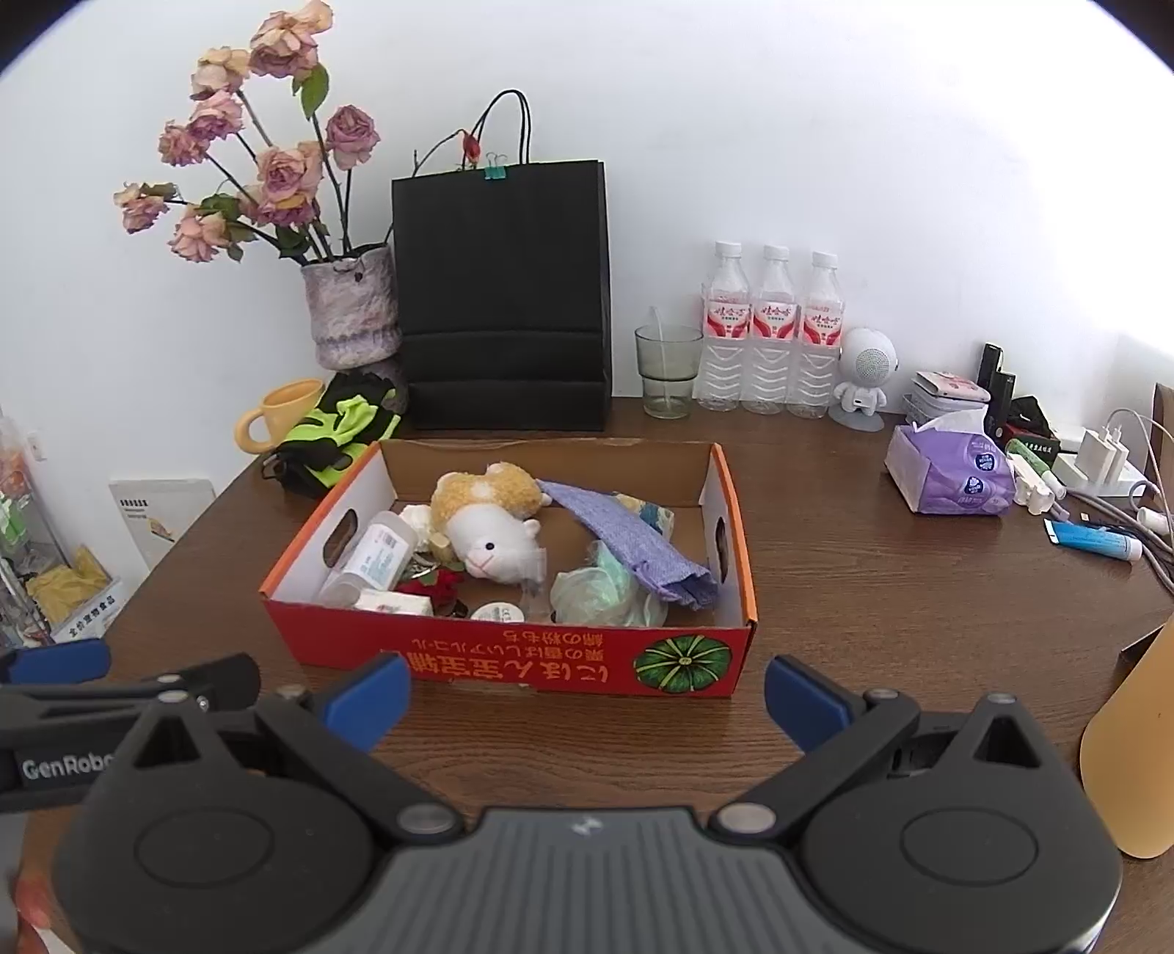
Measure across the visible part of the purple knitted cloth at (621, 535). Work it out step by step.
Physical size: about 15.2 cm
Edge pixels: (550, 481), (710, 604)
Size in pixels = sqrt((710 - 550)^2 + (604 - 481)^2) = 202 px
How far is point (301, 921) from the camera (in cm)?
3.6
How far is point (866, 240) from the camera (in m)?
0.58
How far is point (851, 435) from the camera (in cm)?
64.9
